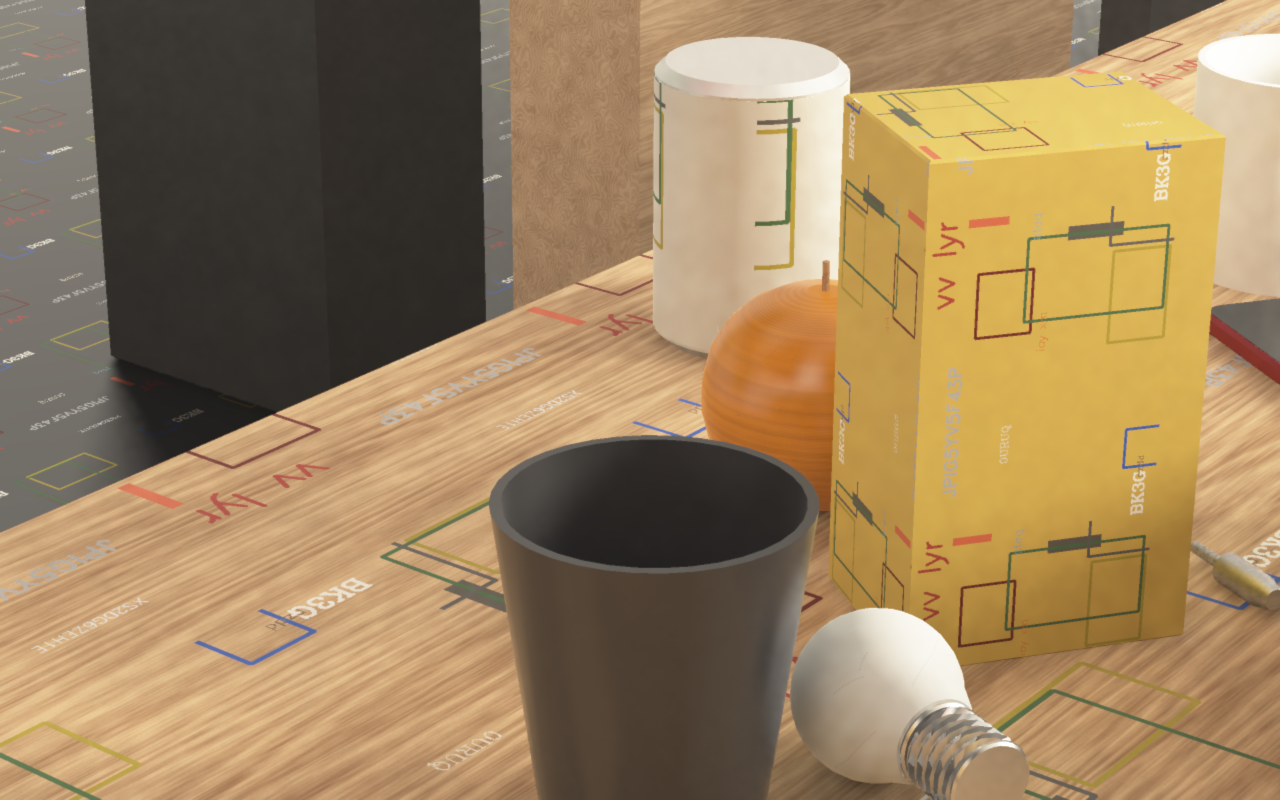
Let me know the depth of the bulb at (899,711).
Around 76.8 cm
So how far is the surface at (953,75) from the cup at (653,638)?
Around 181.1 cm
I'm trying to figure out if the plug at (1241,577) or the can at (742,177) is closer to the camera. Which?
The plug
